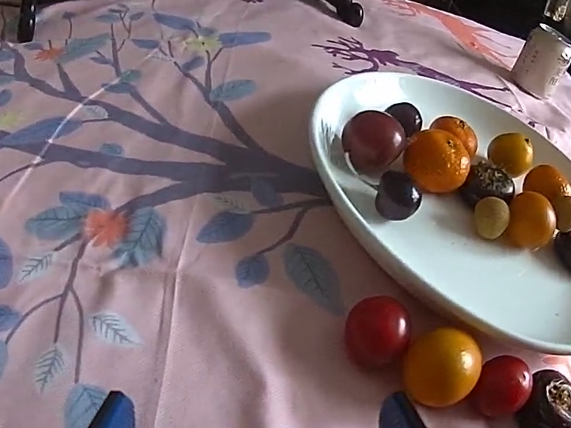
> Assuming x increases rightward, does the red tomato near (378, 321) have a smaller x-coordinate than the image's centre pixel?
no
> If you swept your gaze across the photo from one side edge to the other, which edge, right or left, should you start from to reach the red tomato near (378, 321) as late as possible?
left
